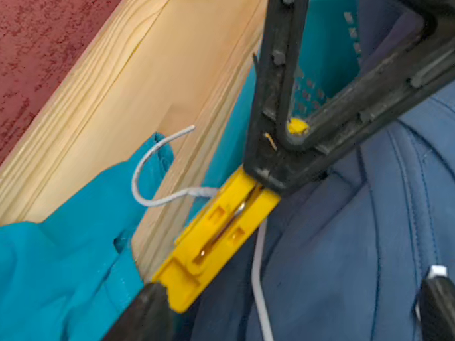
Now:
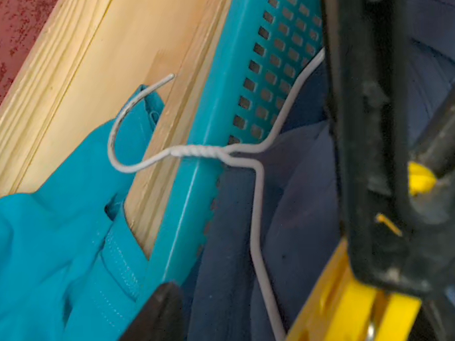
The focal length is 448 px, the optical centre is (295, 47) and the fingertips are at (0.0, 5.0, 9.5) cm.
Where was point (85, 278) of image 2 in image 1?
[87, 306]
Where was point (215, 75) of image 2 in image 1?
[229, 132]
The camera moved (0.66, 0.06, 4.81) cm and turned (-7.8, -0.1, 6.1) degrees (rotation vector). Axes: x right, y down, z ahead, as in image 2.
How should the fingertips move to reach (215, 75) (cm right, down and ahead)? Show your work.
Same point in image 1: (229, 132)
Lens distortion: small
Without the rotation = (229, 132) rotated by (7.8, 0.1, -6.1) degrees = (237, 76)
Parallax in x = 237 - 215 = 22 px
Pixels from centre = 237 - 295 = -58 px
Depth = (focal length * move right - pixels from centre * move ahead) / parallax = (448 * 0.66 - (-58) * 4.81) / 22 = (295.68 - (-278.98)) / 22 = 574.66 / 22 = 26.1 cm
Right of the camera = (x - centre x) * depth / focal length = (215 - 295) * 26.1 / 448 = -4.7 cm
Down from the camera = (y - centre y) * depth / focal length = (75 - 47) * 26.1 / 448 = 1.6 cm
Offset = (right, down, depth) - fingertips = (-4.7, 1.6, 26.1) - (0.0, 5.0, 9.5) = (-4.7, -3.4, 16.6) cm
Between the fingers? no
